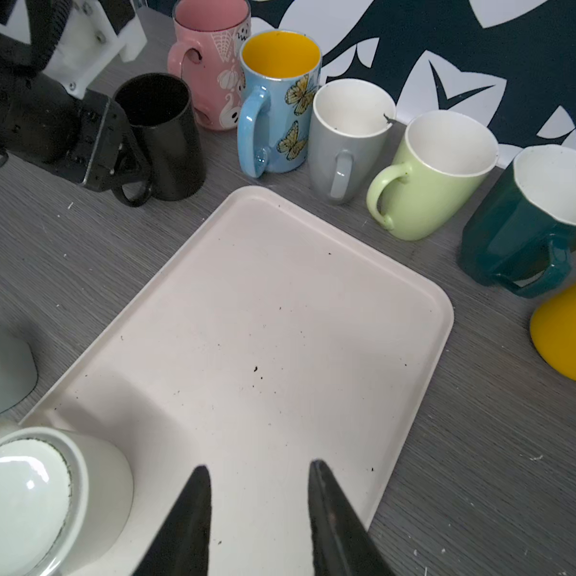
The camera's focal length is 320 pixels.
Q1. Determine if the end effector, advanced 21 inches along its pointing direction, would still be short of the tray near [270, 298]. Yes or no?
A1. no

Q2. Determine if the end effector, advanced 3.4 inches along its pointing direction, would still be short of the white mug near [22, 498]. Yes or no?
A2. no

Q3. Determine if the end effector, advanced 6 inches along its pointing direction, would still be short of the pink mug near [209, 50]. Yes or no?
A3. yes

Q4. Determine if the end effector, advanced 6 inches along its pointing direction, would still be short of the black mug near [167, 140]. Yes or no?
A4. yes

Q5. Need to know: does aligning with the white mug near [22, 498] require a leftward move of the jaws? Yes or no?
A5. yes

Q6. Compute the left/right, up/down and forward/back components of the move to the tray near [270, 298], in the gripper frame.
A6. right: 0.1 inches; down: 2.6 inches; forward: 9.1 inches

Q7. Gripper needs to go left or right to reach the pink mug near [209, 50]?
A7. left

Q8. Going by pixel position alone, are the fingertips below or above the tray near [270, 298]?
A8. below

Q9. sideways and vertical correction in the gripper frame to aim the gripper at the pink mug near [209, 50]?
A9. left: 2.6 inches; up: 5.9 inches

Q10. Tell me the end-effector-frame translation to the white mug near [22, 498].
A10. left: 5.5 inches; down: 3.7 inches; forward: 2.0 inches

